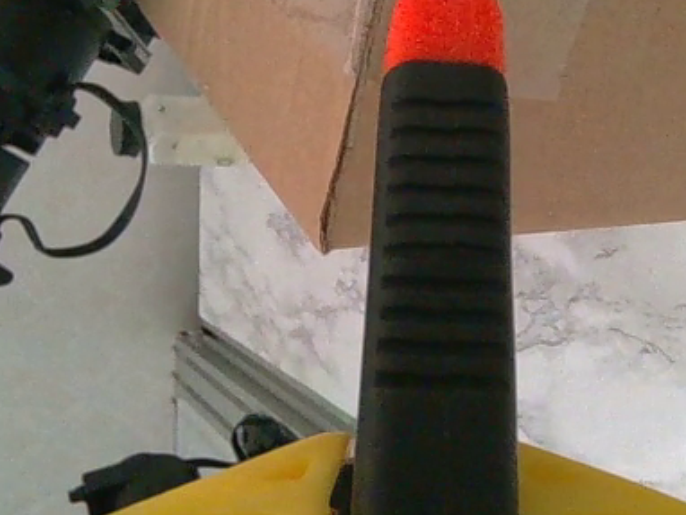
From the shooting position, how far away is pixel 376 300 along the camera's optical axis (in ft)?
0.222

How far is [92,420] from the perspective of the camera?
76.1 cm

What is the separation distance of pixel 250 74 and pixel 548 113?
7.7 centimetres

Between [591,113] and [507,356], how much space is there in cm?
11.9

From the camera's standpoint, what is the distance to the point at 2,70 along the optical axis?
25.7 cm

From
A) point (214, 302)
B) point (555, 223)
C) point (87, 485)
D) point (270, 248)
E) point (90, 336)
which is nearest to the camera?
point (555, 223)

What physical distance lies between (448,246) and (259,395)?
0.558m

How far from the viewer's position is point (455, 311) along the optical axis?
6.6 centimetres

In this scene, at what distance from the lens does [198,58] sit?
221 mm

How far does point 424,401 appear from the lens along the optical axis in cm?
6.4

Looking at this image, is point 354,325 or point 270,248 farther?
point 270,248

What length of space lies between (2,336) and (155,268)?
15.1 cm

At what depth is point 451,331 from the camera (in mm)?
65

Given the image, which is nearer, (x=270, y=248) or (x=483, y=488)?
(x=483, y=488)

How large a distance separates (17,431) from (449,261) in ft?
2.461

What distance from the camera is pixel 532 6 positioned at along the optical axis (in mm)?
140

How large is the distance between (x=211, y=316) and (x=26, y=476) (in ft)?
0.792

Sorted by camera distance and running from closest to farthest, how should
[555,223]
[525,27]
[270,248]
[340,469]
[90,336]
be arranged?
[340,469] → [525,27] → [555,223] → [270,248] → [90,336]

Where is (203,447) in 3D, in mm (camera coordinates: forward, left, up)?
(729, 135, -186)

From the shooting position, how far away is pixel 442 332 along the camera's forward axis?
0.214 feet

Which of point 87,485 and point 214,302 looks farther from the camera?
point 214,302

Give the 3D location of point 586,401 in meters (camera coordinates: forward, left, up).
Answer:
(0.297, -0.104, -0.061)

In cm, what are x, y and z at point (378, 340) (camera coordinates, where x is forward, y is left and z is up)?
(6.6, -0.3, -0.8)
